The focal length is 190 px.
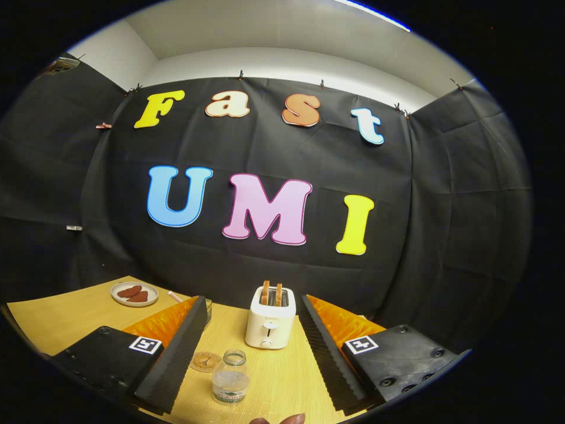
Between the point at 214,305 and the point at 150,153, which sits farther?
the point at 150,153

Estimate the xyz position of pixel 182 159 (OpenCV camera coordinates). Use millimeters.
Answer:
(-458, -289, 789)

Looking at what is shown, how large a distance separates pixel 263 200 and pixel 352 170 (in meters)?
0.429

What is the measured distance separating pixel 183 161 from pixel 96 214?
65.7 cm

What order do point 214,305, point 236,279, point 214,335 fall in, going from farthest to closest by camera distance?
point 236,279
point 214,305
point 214,335

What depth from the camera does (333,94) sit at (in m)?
0.856

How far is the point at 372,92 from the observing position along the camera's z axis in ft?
3.007

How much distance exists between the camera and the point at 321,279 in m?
0.763

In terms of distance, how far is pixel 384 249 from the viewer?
0.784 metres

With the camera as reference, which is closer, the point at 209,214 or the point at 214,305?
the point at 214,305

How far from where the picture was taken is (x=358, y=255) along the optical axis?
777 millimetres

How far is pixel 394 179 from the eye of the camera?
818 millimetres

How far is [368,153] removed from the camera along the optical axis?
2.704 ft

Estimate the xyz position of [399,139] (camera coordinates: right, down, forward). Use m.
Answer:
(0.660, -0.456, 0.844)

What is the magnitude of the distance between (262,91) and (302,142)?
42.3 centimetres

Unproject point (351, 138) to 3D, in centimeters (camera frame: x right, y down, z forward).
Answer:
(34.3, -40.6, 82.9)

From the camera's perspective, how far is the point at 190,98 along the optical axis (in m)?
0.827

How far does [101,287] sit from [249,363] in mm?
726

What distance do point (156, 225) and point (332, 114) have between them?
106.0cm

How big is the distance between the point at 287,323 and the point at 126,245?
901mm

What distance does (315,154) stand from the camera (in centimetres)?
81.2

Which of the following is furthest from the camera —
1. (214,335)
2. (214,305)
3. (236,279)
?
(236,279)

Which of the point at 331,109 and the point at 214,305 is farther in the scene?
the point at 331,109
